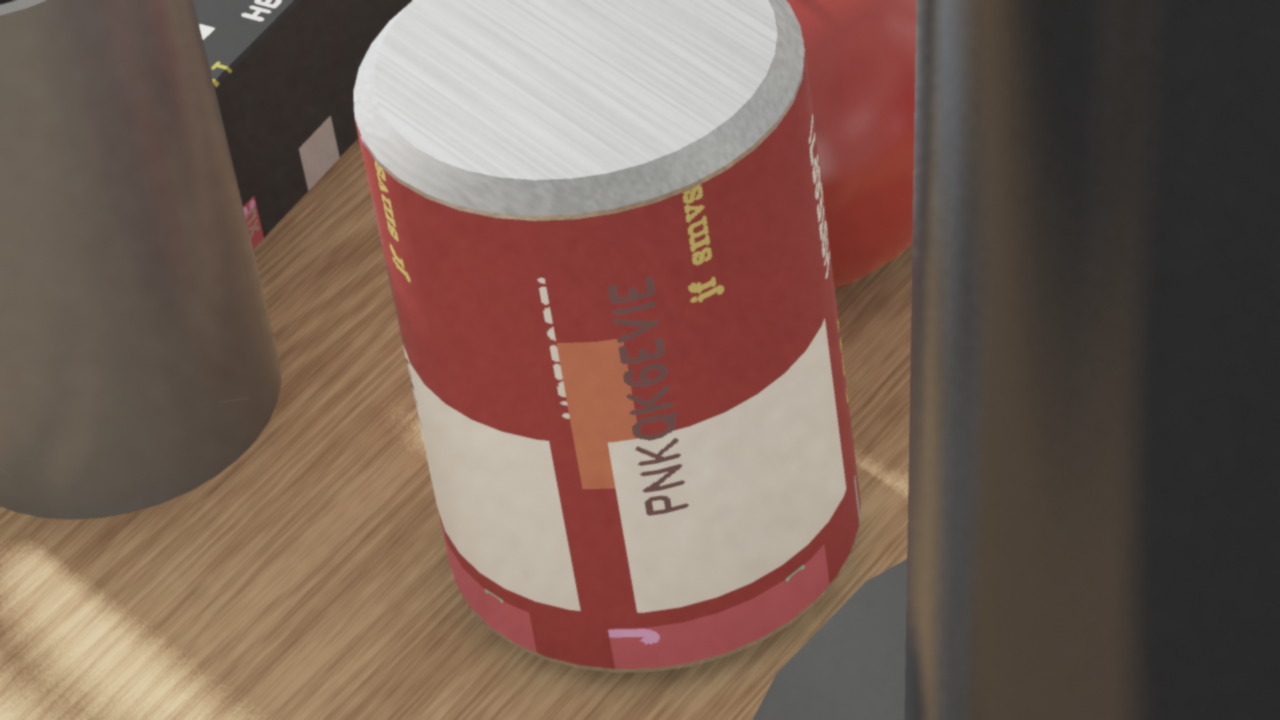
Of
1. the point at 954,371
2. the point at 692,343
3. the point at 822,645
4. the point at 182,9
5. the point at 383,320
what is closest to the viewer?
the point at 954,371

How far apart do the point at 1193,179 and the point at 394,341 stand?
40.2 cm

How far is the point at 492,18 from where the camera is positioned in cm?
69.7

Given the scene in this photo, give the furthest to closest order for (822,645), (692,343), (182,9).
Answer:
1. (182,9)
2. (692,343)
3. (822,645)

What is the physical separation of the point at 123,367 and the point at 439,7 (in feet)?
0.339

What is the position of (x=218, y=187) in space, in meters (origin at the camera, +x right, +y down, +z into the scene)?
(-0.076, -0.031, 0.762)

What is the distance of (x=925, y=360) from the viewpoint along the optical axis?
46.0cm

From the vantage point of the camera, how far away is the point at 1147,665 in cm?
45.9

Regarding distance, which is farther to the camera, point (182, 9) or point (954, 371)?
point (182, 9)

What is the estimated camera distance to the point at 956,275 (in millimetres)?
443

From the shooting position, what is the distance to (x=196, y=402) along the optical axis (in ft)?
2.540

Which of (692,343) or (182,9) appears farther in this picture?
(182,9)

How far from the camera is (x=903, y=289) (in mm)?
802

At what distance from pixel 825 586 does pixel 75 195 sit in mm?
147

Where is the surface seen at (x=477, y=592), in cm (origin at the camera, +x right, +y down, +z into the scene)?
(-2.8, 4.0, 73.7)

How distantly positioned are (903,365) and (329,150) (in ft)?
0.443

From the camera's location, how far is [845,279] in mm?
785

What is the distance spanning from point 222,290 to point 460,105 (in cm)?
10.5

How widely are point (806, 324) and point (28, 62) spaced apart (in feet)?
0.455

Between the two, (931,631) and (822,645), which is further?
(822,645)

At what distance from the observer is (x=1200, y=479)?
44.4cm

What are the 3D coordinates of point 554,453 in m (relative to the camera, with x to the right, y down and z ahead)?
(-0.014, 0.015, 0.697)

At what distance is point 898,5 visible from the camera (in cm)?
77.4
